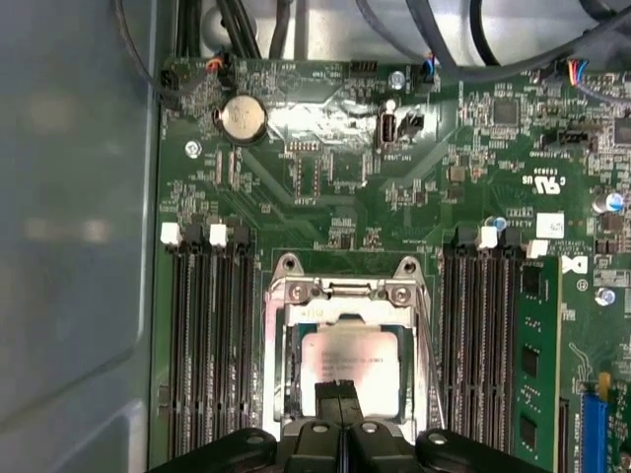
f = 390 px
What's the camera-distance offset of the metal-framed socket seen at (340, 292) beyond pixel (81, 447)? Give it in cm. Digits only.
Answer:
4.3
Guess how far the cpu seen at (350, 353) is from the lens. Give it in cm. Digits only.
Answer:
17.3
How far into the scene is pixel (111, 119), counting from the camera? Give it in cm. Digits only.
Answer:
14.6
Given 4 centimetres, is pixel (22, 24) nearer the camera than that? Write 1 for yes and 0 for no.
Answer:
0
